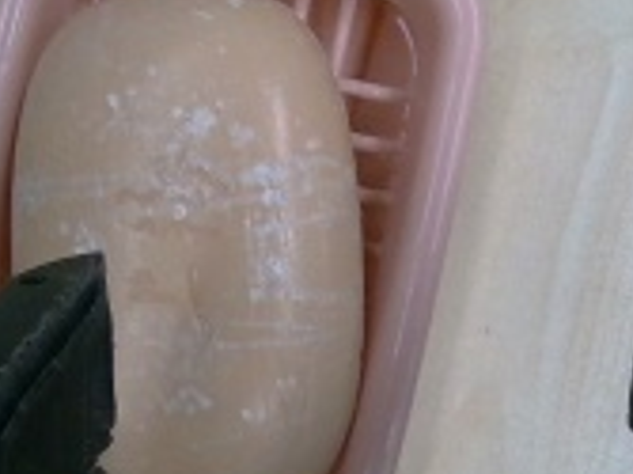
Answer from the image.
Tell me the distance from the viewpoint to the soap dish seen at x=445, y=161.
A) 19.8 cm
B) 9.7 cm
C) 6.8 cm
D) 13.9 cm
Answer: D
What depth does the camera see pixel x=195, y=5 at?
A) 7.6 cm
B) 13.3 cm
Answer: B
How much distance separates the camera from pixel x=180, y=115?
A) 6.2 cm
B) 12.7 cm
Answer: B
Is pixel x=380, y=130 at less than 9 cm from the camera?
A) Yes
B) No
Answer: B
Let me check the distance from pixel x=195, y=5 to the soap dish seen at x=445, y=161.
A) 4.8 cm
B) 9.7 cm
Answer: A
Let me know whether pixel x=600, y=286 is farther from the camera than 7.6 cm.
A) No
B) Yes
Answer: B
